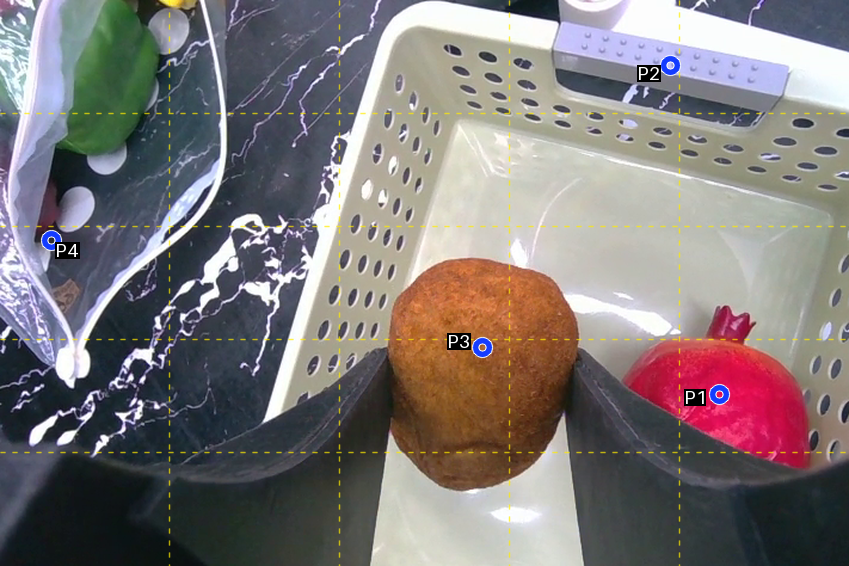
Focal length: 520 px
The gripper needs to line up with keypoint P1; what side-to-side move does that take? Right by 9 centimeters
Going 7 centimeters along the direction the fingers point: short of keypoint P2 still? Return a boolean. True
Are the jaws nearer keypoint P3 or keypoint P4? Keypoint P3
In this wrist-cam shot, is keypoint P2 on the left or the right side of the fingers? Right
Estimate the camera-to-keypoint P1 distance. About 18 centimeters
